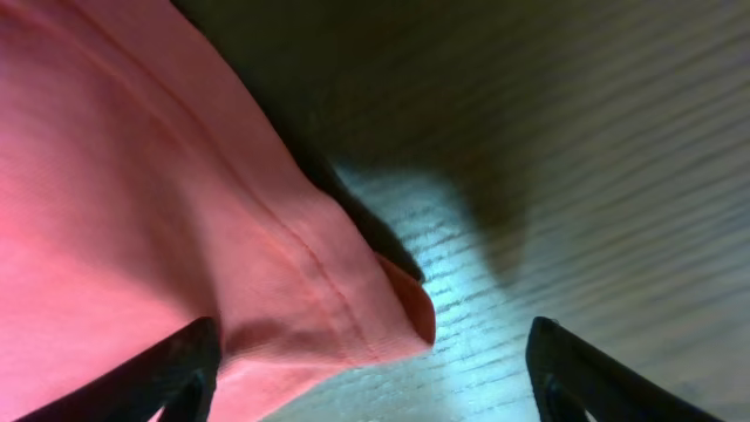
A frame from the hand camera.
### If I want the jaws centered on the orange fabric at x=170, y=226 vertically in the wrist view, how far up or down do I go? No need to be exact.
3 centimeters up

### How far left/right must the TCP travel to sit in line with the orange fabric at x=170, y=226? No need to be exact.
5 centimeters left

